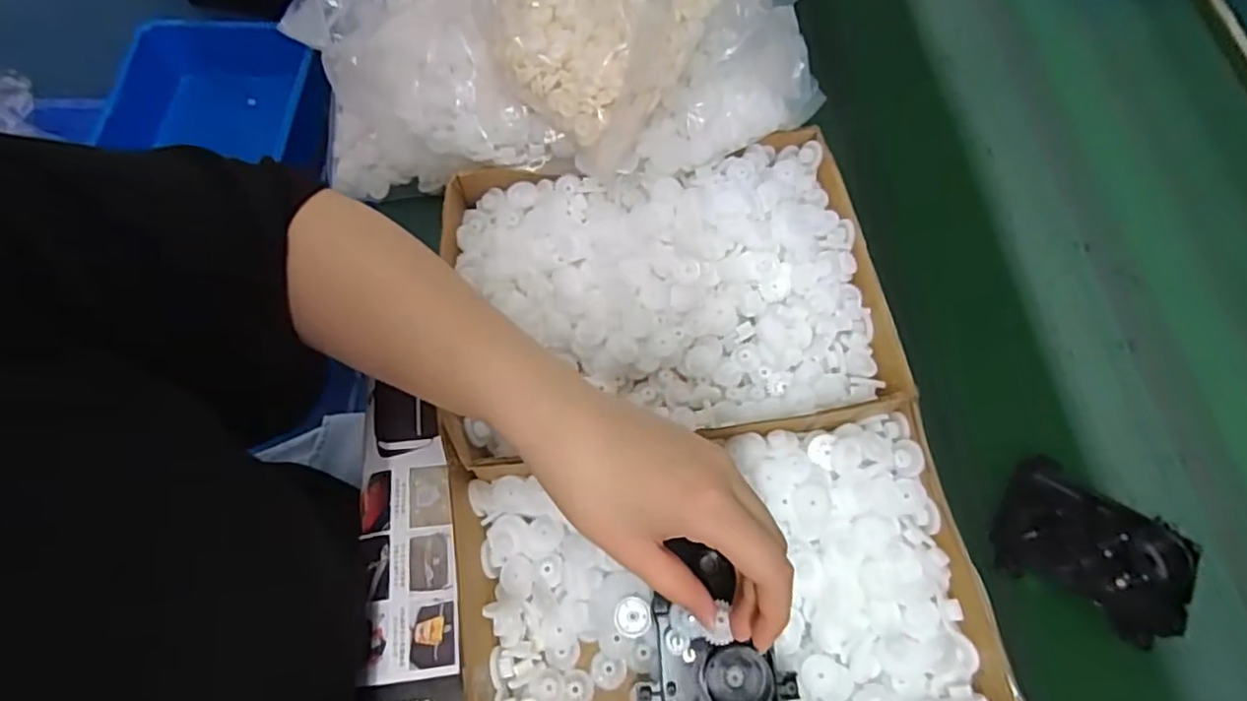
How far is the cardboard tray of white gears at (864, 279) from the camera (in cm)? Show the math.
Edge pixels: (444, 422), (905, 358)
True size ≈ 30.8 cm
Size in the image = sqrt((905 - 444)^2 + (422 - 358)^2) = 465 px
Focal length ≈ 650 px
Distance from the camera = focal length * true size / size in the image = 650 * 30.8 / 465 = 43.1 cm
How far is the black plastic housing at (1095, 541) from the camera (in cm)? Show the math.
Edge pixels: (999, 505), (1188, 613)
True size ≈ 13.3 cm
Size in the image = sqrt((1188 - 999)^2 + (613 - 505)^2) = 218 px
Distance from the camera = focal length * true size / size in the image = 650 * 13.3 / 218 = 39.7 cm
